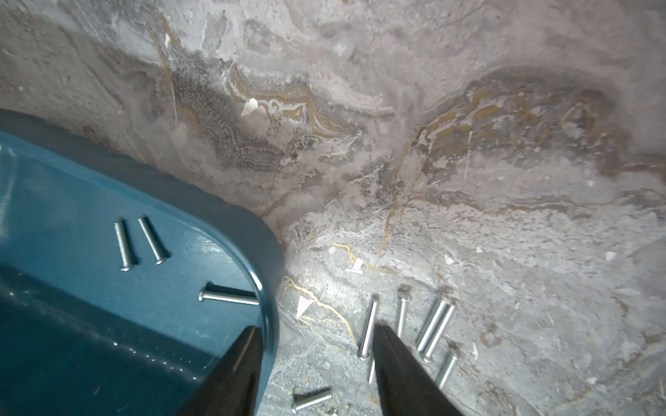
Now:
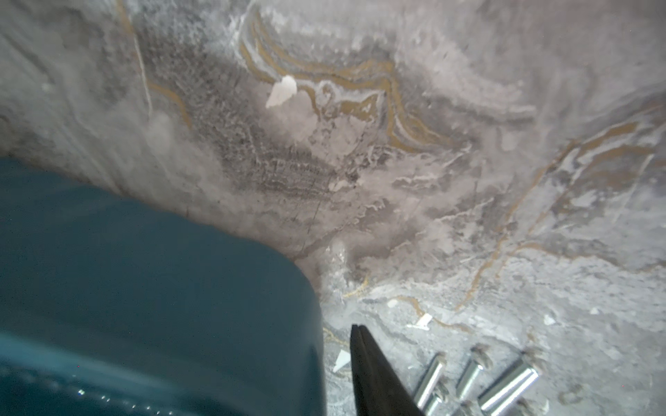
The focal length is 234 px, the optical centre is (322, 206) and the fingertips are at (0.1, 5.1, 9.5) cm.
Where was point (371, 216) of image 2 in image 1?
[308, 181]
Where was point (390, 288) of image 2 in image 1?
[328, 237]
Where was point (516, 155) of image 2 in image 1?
[390, 136]
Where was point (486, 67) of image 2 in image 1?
[359, 87]
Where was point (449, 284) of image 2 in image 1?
[369, 231]
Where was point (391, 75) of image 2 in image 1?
[308, 94]
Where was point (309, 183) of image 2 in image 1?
[267, 161]
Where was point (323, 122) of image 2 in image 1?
[273, 122]
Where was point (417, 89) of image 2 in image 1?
[324, 101]
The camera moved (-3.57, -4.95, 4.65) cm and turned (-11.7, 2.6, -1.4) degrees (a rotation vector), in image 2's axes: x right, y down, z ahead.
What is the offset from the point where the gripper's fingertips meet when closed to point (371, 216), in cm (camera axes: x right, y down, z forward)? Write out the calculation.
Match in image 1: (308, 181)
Lens distortion: small
With the camera's turn undone = (308, 181) rotated by (11.7, -2.6, 1.4) degrees = (298, 130)
Disparity in y = 130 - 216 = -86 px
Pixels from centre = 130 - 206 = -76 px
Depth = (focal length * move down - pixels from centre * move ahead) / disparity = (234 * (-4.95) - (-76) * 4.65) / (-86) = (-1158.3 - (-353.4)) / (-86) = -804.9 / (-86) = 9.4 cm
Right of the camera = (x - centre x) * depth / focal length = (371 - 322) * 9.4 / 234 = 2.0 cm
Down from the camera = (y - centre y) * depth / focal length = (216 - 206) * 9.4 / 234 = 0.4 cm
From the fingertips = (right, down, depth) - fingertips = (2.0, 0.4, 9.4) - (0.1, 5.1, 9.5) = (1.9, -4.7, -0.1) cm
Would closing now pinch that exact spot? no
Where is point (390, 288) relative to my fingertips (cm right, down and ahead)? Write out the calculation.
Match in image 1: (328, 237)
Lens distortion: small
With the camera's turn undone = (328, 237) rotated by (11.7, -2.6, 1.4) degrees = (317, 189)
Disparity in y = 189 - 288 = -99 px
Pixels from centre = 189 - 206 = -17 px
Depth = (focal length * move down - pixels from centre * move ahead) / disparity = (234 * (-4.95) - (-17) * 4.65) / (-99) = (-1158.3 - (-79.05)) / (-99) = -1079.25 / (-99) = 10.9 cm
Right of the camera: about 3.2 cm
Down from the camera: about 3.6 cm
From the fingertips = (right, down, depth) - fingertips = (3.2, 3.6, 10.9) - (0.1, 5.1, 9.5) = (3.1, -1.5, 1.4) cm
Would closing now pinch that exact spot? no
